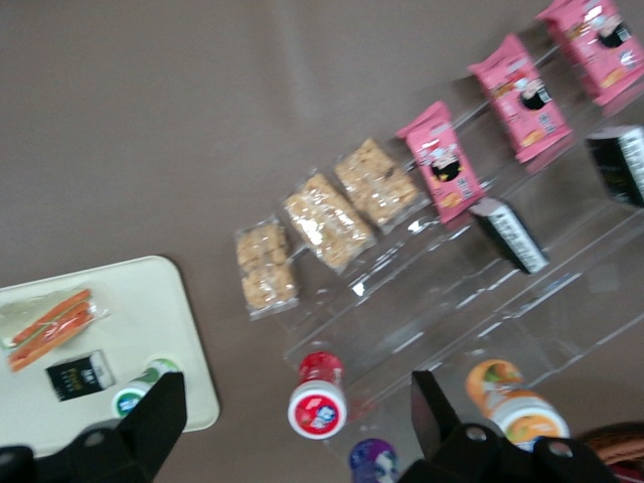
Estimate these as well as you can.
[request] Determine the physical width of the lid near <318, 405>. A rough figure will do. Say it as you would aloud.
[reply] Six centimetres.
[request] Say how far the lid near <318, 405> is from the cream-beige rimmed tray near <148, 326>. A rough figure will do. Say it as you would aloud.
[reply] Thirty-one centimetres.
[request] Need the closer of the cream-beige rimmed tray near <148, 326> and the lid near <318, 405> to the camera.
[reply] The lid.
